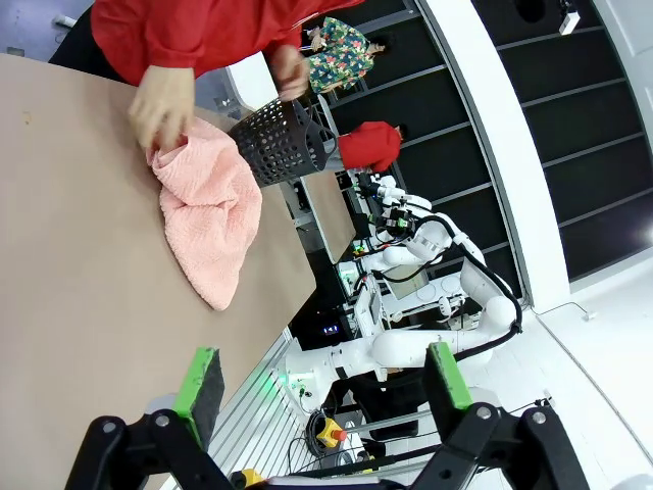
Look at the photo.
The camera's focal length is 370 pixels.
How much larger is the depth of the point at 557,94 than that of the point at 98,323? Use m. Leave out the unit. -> 3.35
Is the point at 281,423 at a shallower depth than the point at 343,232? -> Yes.
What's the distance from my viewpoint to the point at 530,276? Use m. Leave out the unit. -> 4.30
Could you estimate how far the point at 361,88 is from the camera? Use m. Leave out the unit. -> 4.48
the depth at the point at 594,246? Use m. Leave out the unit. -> 4.10
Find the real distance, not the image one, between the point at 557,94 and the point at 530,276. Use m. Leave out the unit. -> 2.38
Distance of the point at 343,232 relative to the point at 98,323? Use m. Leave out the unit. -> 2.15
